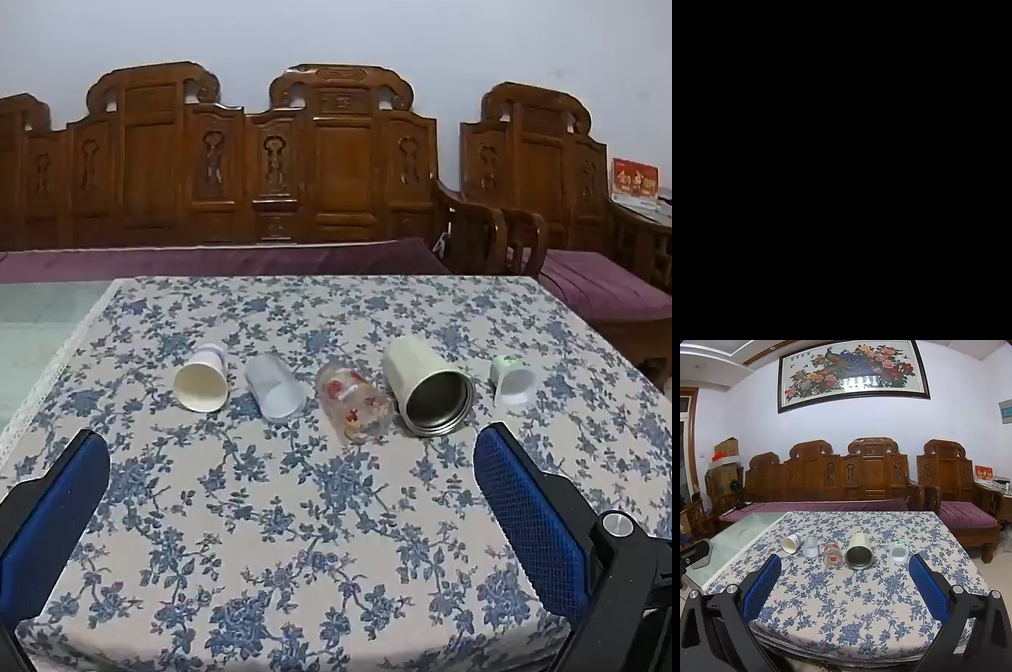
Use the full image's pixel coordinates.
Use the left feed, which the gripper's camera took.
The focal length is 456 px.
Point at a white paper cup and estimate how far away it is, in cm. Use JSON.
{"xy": [204, 381], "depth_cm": 55.9}
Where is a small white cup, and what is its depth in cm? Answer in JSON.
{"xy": [512, 380], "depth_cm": 55.8}
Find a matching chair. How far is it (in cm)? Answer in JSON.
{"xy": [590, 243], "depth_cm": 158.6}
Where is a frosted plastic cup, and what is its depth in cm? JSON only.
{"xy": [273, 389], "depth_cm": 57.8}
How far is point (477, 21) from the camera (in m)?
1.410
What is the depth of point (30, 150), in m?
1.537
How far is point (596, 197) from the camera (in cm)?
156.8
